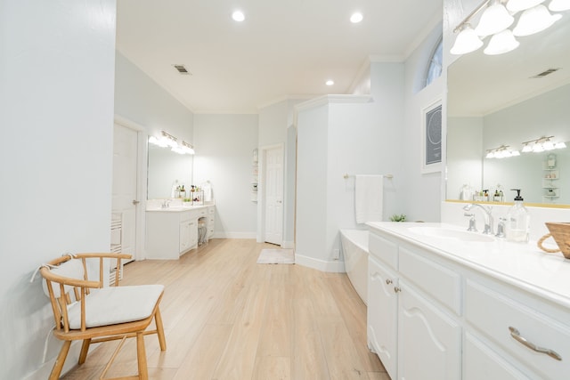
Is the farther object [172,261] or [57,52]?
[172,261]

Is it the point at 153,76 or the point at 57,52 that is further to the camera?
the point at 153,76

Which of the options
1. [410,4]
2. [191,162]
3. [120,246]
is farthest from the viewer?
[191,162]

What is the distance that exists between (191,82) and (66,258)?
12.4ft

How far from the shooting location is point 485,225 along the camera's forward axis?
1.36 metres

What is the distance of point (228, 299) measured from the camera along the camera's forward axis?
247cm

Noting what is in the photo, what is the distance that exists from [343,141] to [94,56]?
2.75 m

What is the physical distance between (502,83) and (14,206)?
2568 mm

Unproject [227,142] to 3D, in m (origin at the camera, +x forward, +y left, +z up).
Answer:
(5.73, 1.35, 1.11)

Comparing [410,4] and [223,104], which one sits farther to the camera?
[223,104]

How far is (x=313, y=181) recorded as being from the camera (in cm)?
352

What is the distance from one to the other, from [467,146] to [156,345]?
2560 millimetres

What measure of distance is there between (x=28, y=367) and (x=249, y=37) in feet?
11.3

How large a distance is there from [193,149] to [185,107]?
0.96 m

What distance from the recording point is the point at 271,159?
17.4ft

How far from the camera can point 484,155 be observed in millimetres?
1479

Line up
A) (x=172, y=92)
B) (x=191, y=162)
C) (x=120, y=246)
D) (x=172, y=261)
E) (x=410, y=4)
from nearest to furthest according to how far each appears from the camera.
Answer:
(x=410, y=4) → (x=120, y=246) → (x=172, y=261) → (x=172, y=92) → (x=191, y=162)

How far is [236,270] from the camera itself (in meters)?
3.37

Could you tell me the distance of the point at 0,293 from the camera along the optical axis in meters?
1.10

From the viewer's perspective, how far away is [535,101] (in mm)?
1163

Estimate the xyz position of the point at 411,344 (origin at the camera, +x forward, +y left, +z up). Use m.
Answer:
(1.08, -0.56, -0.69)

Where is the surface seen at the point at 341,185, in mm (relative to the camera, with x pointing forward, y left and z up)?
(3381, -787, 62)

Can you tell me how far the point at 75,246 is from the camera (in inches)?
57.8
